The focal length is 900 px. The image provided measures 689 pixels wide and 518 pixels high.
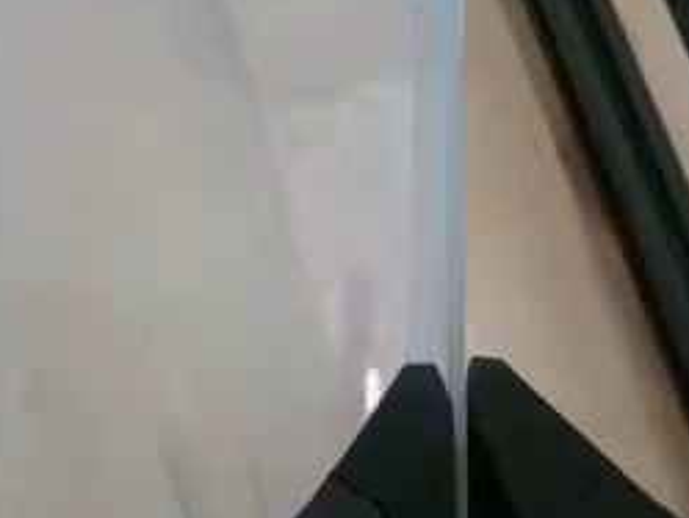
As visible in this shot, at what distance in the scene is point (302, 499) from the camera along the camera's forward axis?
0.25 m

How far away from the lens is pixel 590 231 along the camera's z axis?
0.27m

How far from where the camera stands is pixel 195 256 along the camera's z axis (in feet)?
0.89

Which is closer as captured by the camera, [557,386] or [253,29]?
[557,386]

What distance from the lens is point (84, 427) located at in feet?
0.85

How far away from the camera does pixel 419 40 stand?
0.29 meters

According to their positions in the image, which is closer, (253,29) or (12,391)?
(12,391)

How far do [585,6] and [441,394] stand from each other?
223 mm

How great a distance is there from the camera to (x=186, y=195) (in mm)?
277

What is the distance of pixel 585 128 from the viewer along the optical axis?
28.2cm

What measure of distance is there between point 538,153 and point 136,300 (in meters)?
0.13

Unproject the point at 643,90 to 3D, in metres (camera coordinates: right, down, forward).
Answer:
(0.092, -0.052, 0.276)

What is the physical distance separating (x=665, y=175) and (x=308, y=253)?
110 millimetres

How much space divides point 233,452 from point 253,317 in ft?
0.13

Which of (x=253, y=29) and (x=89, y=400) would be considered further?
(x=253, y=29)

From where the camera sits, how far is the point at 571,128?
282 millimetres

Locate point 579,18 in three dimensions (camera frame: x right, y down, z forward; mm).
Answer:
(74, -76, 283)

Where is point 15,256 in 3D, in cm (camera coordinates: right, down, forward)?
(-10.1, -0.1, 27.2)

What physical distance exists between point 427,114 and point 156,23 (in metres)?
0.10

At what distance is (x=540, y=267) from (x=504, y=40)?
0.08 metres

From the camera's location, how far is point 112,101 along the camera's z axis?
28.6 cm
